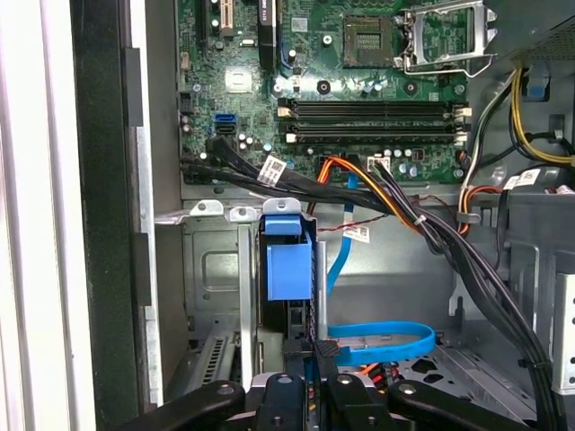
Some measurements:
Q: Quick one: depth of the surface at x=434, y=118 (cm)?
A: 30.2 centimeters.
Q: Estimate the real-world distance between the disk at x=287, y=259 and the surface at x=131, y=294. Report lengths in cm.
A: 6.9 centimeters.
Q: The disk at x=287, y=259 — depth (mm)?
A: 167 millimeters.
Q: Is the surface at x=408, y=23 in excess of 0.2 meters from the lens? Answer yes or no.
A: Yes.
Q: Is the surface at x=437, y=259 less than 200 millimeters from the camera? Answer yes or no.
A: No.
